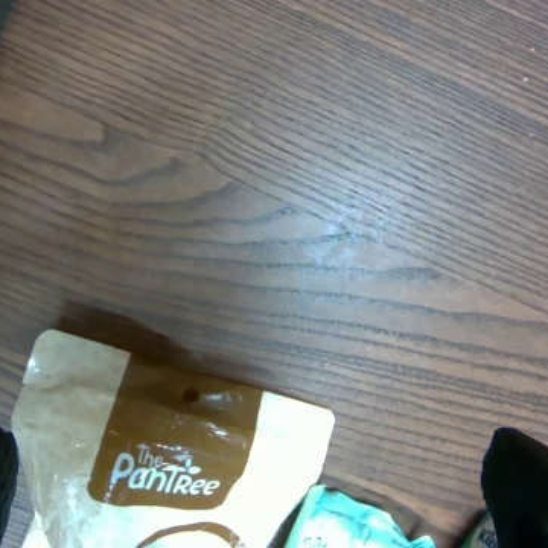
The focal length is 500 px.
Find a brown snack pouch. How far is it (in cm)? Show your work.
Pixel: (172, 455)
Edges: (12, 427), (293, 507)
Apparent size = √((293 - 12)² + (507 - 427)²) = 292 px
Real size ≈ 14.3 cm
Depth = focal length · real size / apparent size = 500 · 14.3 / 292 = 24.5 cm
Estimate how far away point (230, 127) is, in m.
0.246
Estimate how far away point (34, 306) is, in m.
0.249
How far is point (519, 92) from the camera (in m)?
0.253
